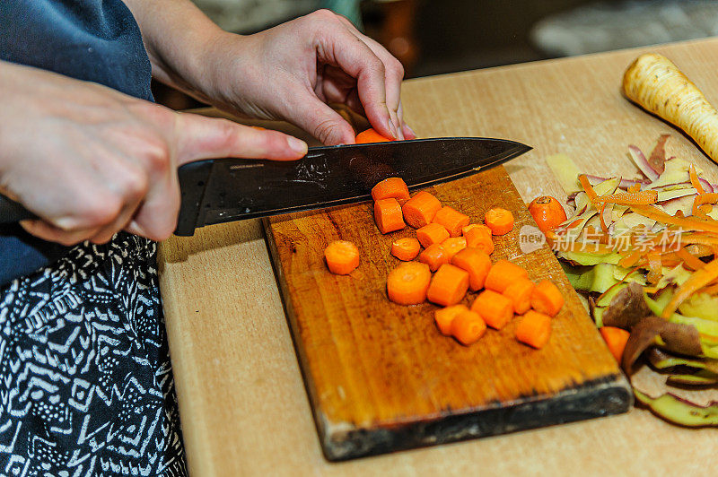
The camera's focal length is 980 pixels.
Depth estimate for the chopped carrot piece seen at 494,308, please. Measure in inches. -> 20.9 in
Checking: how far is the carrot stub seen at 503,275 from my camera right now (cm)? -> 54.3 cm
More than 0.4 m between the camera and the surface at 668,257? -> yes
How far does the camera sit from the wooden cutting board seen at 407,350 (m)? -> 0.531 m
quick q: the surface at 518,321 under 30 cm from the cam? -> no
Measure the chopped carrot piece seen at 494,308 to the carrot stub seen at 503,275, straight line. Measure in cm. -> 2.2 cm
